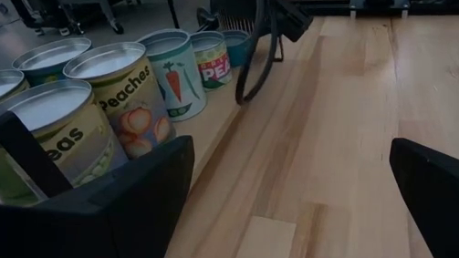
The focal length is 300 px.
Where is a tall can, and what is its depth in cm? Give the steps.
Pixel: (208, 43)
Edges: (205, 31), (219, 88)
Apparent size = √((219 − 205)² + (88 − 31)²) = 59 px
True size ≈ 8.0 cm
Distance from the camera = focal length × true size ÷ apparent size = 300 × 8.0 ÷ 59 = 40.7 cm
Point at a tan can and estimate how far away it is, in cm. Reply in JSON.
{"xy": [57, 111], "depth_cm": 19.2}
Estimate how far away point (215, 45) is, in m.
0.36
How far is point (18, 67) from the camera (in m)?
0.25
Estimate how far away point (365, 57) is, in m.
0.50
